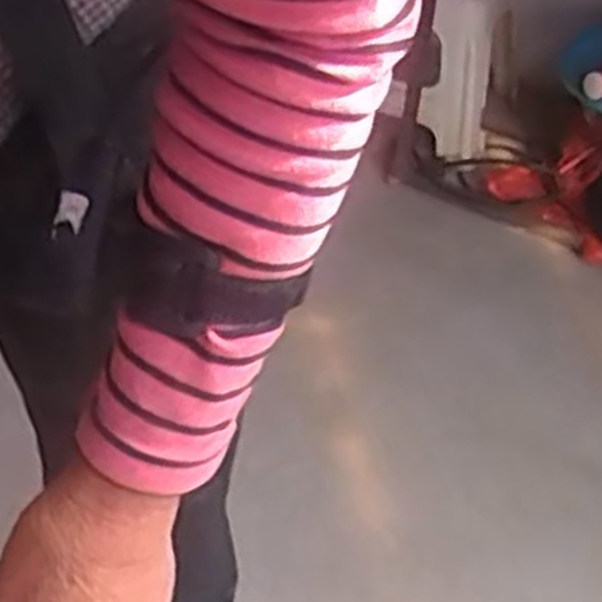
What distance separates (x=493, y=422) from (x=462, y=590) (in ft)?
0.738

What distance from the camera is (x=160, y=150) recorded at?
0.382m

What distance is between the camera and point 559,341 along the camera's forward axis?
125.1 cm

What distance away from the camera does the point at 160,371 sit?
396 millimetres

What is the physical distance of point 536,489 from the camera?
1.080 meters

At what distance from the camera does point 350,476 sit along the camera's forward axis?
1088 mm

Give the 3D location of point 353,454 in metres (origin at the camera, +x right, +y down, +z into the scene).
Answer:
(0.058, 0.166, 1.112)

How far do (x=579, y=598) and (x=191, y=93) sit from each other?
768 mm

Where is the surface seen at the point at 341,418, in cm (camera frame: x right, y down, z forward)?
(4.6, 13.1, 115.2)

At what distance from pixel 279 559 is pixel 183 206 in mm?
667

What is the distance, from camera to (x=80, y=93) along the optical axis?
0.452 meters

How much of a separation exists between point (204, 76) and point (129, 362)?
0.114m

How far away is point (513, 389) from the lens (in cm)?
119.4

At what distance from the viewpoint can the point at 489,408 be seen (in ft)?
3.858

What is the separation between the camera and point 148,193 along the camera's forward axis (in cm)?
39.3

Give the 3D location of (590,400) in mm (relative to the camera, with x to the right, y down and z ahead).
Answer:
(336, 116, 1162)

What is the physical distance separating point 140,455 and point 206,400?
3.2cm
